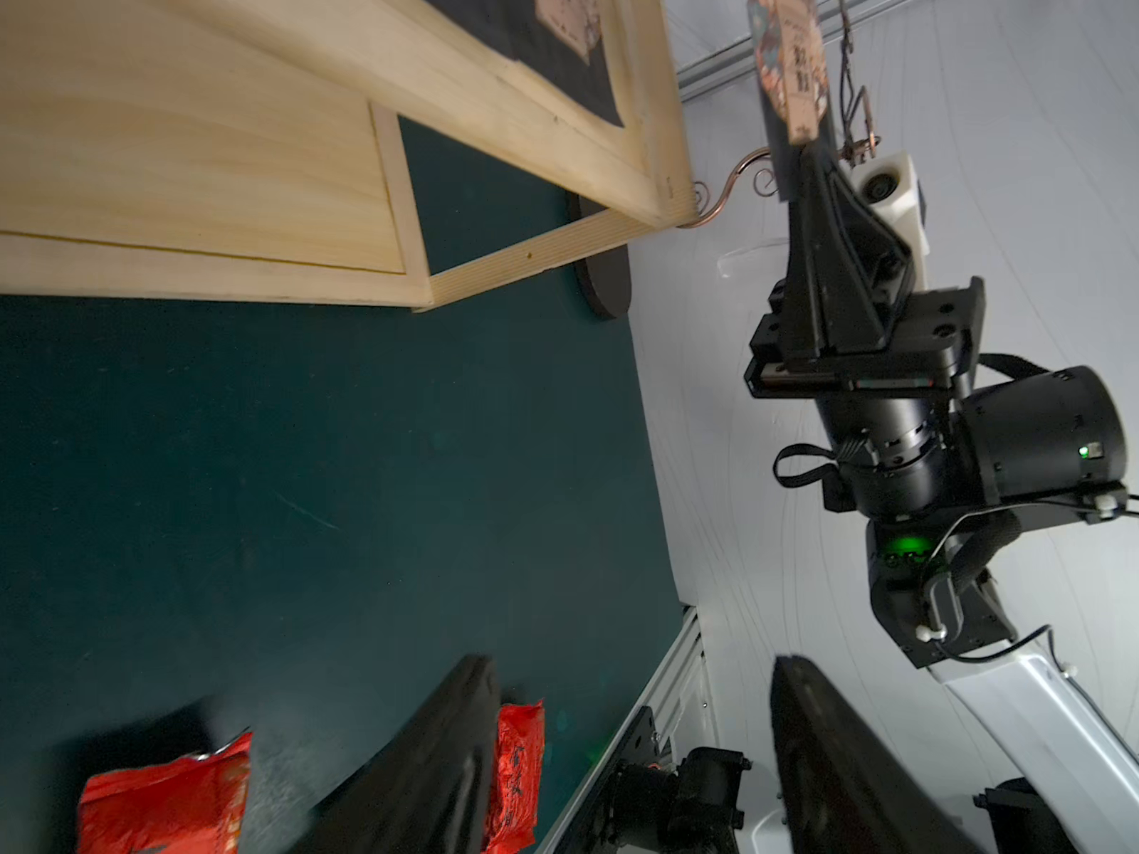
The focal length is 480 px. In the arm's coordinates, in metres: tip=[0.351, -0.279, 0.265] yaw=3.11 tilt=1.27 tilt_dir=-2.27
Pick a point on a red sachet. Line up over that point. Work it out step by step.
Red sachet: pixel (172, 808)
Going straight down, the gripper lands at: (109, 649)
Gap right in the image ≈ 0.029 m
Gap up in the image ≈ -0.056 m
Image right, in the arm's axes = (cos(yaw), sin(yaw)) = (cos(3.11), sin(3.11)) = (-1.000, 0.032)
Image up, in the arm's axes = (-sin(yaw), cos(yaw)) = (-0.032, -1.000)
Move = gap right × image right + gap up × image up = 0.029 × (-1.000, 0.032) + (-0.056) × (-0.032, -1.000) = (-0.027, 0.057) m
Goal = tip + move = (0.351, -0.279) + (-0.027, 0.057) = (0.324, -0.222) m
Length of the move = √((-0.027)² + 0.057²) = 0.063 m
Already lined up (within 0.02 m)? 0.063 ≥ 0.02, so no
